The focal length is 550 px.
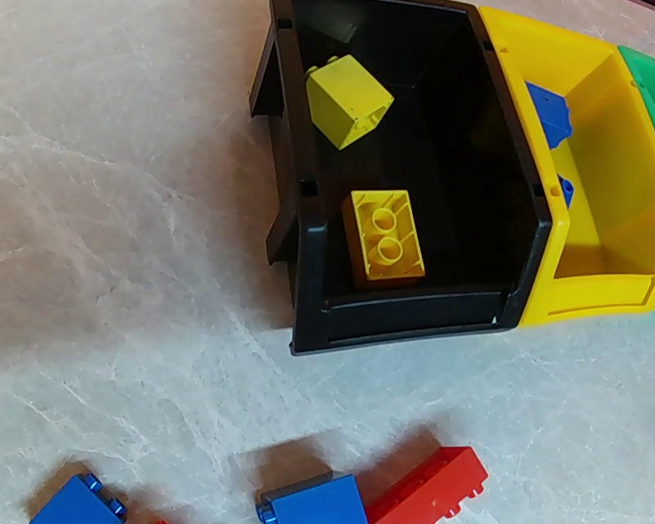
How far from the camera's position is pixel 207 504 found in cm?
23.5

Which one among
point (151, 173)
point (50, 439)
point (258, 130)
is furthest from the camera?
point (258, 130)

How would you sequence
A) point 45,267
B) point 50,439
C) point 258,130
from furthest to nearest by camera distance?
point 258,130 > point 45,267 > point 50,439

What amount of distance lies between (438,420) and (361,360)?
53 millimetres

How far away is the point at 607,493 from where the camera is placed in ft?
0.96

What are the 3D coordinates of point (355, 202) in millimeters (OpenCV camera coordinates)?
(14, -30, 278)

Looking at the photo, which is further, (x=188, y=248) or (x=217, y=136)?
(x=217, y=136)

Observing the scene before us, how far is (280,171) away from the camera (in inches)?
11.26

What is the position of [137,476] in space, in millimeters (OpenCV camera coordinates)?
(-89, 98, 231)

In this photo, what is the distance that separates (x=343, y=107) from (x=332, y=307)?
0.376ft

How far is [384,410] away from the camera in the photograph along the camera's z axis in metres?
0.27

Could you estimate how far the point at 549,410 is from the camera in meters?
0.30

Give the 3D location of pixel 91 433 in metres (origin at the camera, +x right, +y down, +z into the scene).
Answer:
(-0.111, 0.078, 0.232)

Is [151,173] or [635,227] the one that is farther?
[635,227]

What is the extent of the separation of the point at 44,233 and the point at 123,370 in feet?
0.28

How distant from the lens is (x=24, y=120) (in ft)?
0.89

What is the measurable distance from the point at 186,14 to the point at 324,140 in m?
0.13

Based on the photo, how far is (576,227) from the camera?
0.34 metres

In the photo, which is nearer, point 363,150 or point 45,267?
point 45,267

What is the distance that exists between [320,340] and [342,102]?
0.13 metres

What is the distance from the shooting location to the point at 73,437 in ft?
0.75

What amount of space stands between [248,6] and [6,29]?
0.16 m

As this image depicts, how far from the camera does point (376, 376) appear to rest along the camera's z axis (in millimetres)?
278
